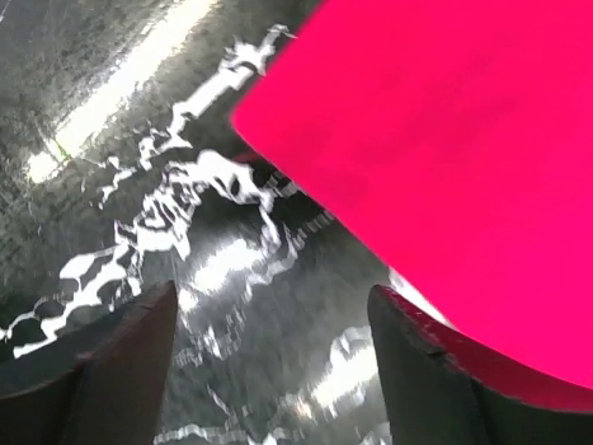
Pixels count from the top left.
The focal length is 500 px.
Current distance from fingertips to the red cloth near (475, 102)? About 3.7 inches straight-line.
